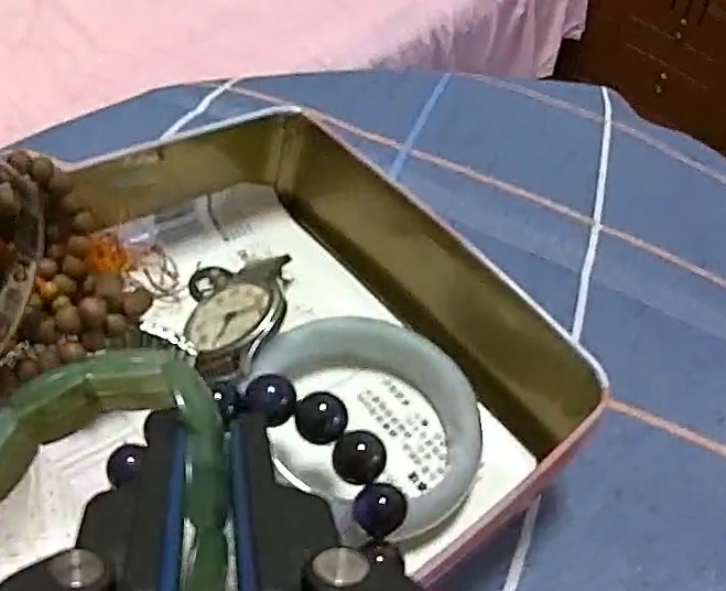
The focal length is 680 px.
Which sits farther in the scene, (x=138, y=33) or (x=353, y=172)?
(x=138, y=33)

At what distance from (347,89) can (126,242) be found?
15.2 cm

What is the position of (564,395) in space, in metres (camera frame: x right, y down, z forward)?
(0.057, 0.027, 0.183)

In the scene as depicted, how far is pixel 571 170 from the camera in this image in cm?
30.4

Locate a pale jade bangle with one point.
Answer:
[440, 383]

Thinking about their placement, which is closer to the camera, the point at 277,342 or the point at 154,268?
the point at 277,342

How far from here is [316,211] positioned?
0.25 metres

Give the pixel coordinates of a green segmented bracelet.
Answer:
[22, 428]

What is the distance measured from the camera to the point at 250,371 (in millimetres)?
180

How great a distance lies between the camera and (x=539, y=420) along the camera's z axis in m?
0.19

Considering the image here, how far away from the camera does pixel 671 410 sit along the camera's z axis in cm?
22.7

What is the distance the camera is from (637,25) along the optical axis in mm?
1441

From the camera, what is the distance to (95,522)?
3.37 inches

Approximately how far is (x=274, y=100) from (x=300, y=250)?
9.5cm

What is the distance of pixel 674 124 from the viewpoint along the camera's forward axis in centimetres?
151.7

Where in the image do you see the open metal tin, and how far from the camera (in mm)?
(452, 239), 198 mm

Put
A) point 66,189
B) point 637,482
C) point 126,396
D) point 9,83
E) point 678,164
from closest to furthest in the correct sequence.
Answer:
point 126,396 < point 66,189 < point 637,482 < point 678,164 < point 9,83

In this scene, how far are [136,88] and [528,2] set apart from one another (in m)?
0.79

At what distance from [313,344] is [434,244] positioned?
48 millimetres

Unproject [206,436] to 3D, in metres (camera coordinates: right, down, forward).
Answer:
(-0.026, 0.024, 0.109)
